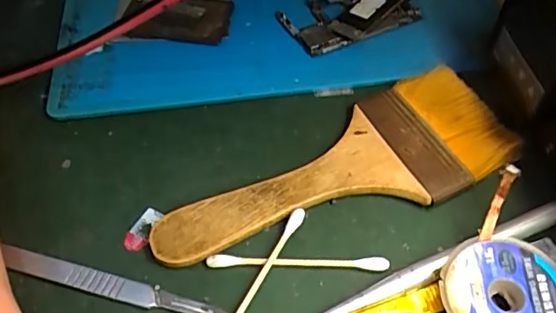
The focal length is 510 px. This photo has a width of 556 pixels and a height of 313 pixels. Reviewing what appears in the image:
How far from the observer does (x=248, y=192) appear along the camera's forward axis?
0.716 feet

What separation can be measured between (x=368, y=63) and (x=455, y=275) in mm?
123

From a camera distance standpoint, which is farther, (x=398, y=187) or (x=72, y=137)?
(x=72, y=137)

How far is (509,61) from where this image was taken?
22.2 cm

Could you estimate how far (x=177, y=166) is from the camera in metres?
0.236

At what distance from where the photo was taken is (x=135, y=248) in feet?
0.694

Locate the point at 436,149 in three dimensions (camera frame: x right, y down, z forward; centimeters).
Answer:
(7.0, -0.3, 22.8)

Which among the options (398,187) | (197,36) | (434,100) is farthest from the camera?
(197,36)

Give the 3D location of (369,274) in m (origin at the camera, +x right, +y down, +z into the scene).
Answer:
(0.036, 0.046, 0.200)

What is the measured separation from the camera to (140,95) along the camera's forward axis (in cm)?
25.6

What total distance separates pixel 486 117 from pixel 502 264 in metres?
0.076

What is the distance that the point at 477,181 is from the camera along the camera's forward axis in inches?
8.66

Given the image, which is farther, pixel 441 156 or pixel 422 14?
pixel 422 14

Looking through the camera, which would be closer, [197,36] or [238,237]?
[238,237]

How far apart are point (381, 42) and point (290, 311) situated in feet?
0.509

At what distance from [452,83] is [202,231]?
0.447 ft

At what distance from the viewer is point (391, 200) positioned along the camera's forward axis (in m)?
0.219

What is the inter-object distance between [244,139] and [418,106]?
0.083 m

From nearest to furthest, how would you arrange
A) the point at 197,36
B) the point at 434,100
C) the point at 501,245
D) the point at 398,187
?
1. the point at 501,245
2. the point at 398,187
3. the point at 434,100
4. the point at 197,36

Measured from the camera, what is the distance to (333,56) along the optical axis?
26.8 centimetres

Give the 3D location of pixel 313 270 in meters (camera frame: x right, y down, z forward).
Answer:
(0.014, 0.045, 0.202)

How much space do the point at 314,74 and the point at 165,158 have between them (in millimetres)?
86

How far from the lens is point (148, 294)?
0.647ft
